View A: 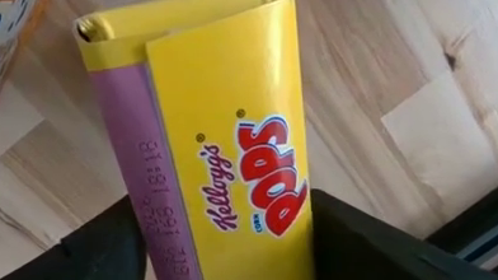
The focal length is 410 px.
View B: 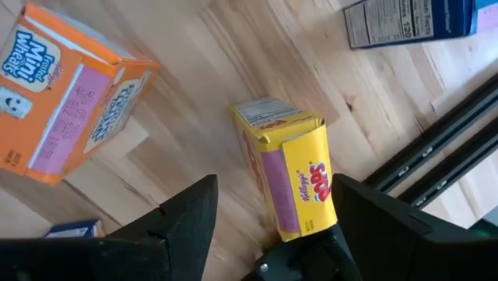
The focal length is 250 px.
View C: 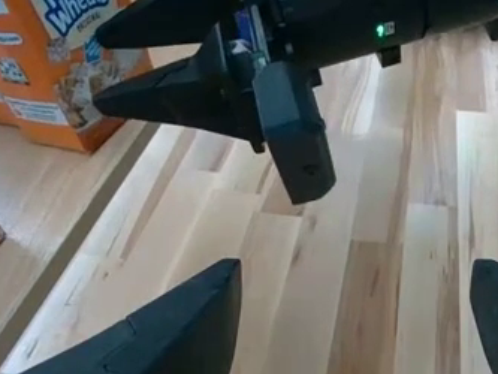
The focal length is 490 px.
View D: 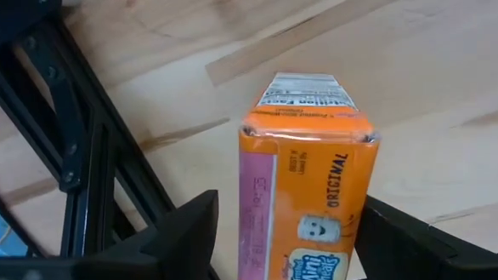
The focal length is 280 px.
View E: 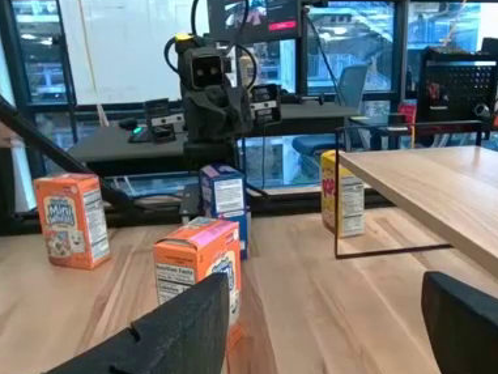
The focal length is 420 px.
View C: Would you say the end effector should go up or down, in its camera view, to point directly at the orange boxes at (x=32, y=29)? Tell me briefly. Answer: The answer is up.
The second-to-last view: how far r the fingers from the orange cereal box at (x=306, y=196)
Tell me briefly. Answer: 2 cm from the fingertips.
